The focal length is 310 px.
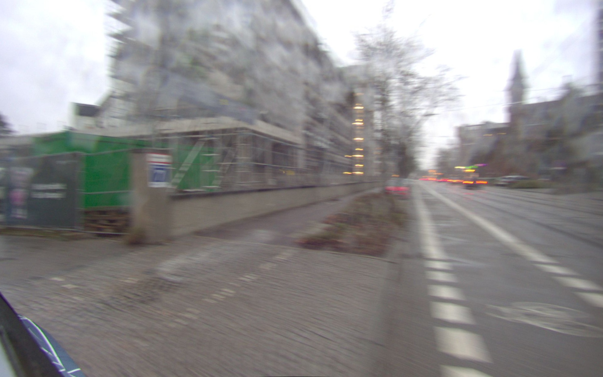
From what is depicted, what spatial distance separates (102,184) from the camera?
1008 centimetres

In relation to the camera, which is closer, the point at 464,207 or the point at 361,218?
the point at 361,218

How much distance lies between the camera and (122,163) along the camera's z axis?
418 inches

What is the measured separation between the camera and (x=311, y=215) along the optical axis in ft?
39.0

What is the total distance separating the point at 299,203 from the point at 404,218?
603 centimetres

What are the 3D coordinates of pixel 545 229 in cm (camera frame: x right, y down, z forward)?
(658, 108, 831)

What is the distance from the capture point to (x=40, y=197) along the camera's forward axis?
798 cm

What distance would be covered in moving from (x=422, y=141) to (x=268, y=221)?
106ft

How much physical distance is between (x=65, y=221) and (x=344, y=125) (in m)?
58.0

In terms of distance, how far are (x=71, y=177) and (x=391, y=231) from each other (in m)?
8.15

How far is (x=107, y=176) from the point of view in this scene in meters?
10.3

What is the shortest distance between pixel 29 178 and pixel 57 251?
362 centimetres

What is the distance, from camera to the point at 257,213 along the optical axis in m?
11.1

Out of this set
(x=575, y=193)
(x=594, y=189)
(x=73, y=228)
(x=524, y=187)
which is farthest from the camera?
(x=524, y=187)

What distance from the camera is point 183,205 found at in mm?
7548

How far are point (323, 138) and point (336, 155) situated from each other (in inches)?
554

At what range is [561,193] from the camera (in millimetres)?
27470

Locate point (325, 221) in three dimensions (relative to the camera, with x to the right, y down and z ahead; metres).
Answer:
(0.93, 1.06, 10.02)

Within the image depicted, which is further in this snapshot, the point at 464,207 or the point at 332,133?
the point at 332,133

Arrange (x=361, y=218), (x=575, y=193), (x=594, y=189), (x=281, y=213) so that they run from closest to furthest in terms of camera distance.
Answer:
(x=361, y=218)
(x=281, y=213)
(x=575, y=193)
(x=594, y=189)

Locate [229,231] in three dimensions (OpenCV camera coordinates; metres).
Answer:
(-1.79, 1.14, 8.33)

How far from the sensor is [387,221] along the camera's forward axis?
989 cm

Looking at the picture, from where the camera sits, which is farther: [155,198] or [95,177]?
[95,177]
